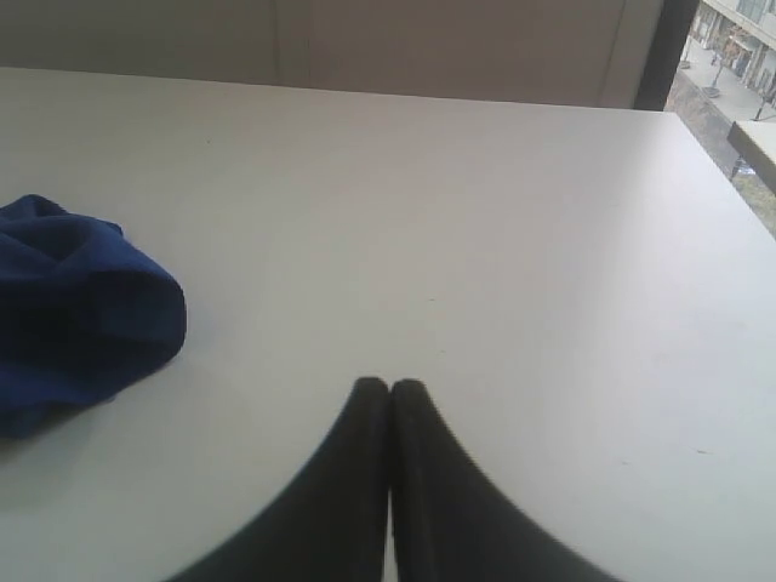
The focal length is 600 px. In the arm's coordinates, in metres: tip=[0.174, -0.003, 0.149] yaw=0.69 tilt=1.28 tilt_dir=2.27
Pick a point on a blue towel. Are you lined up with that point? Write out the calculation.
Blue towel: at (92, 314)
Spot straight below the gripper: below the picture
Gap right in the picture: about -0.158 m
Gap up in the picture: about 0.170 m
Picture right, in the arm's axes = (cos(yaw), sin(yaw)) = (cos(0.69), sin(0.69)) = (0.771, 0.637)
Picture up, in the arm's axes = (-sin(yaw), cos(yaw)) = (-0.637, 0.771)
Move = gap right * picture right + gap up * picture up = -0.158 * (0.771, 0.637) + 0.170 * (-0.637, 0.771) = (-0.230, 0.030) m
New position = tip + move = (0.174, -0.003) + (-0.230, 0.030) = (-0.056, 0.027) m
Length of the move = sqrt((-0.230)^2 + 0.030^2) = 0.232 m
Lined up (within 0.02 m)? 0.232 >= 0.02, so no
